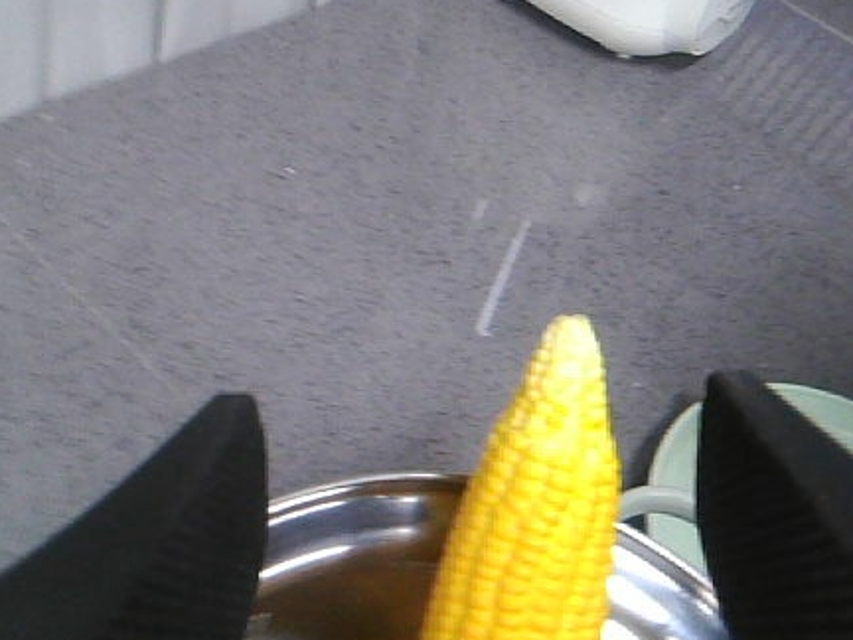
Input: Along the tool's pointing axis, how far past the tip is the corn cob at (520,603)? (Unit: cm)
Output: 6.0 centimeters
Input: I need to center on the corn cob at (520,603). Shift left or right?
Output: Right
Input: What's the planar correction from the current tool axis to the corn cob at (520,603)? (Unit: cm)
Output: 1.0 centimeters right, then 8.3 centimeters down
